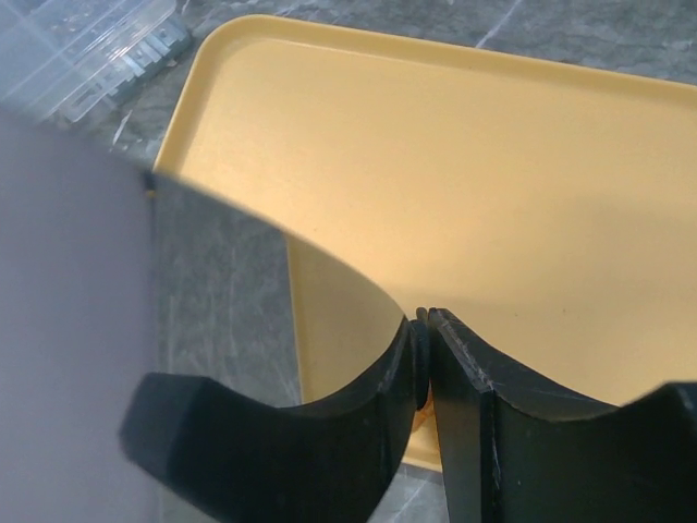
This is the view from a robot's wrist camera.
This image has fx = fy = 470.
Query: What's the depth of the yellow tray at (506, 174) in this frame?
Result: approximately 25.3 cm
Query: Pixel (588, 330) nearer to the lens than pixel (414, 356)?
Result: nope
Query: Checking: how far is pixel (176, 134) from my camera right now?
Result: approximately 27.4 cm
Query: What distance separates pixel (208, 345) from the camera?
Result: approximately 23.9 cm
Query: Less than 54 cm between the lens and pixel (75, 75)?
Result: yep
